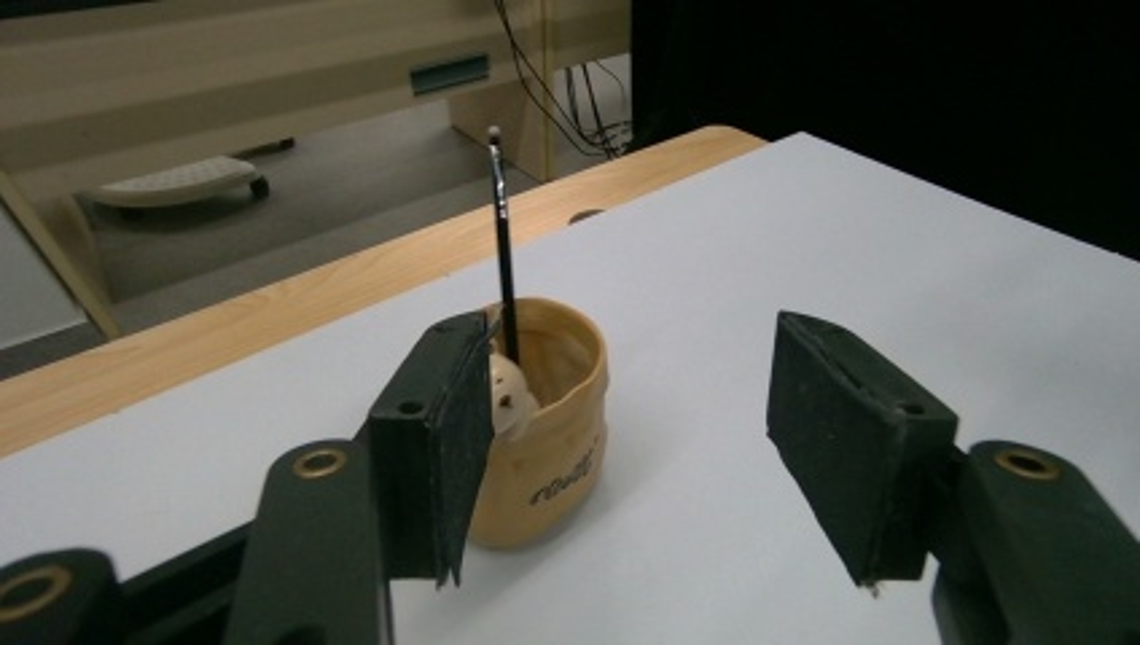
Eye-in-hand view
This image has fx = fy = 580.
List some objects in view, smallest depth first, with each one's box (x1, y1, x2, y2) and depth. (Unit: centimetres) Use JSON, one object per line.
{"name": "tan ceramic cup", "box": [471, 298, 608, 548], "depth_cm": 22.5}
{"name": "white chair base", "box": [86, 156, 269, 210], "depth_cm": 156.6}

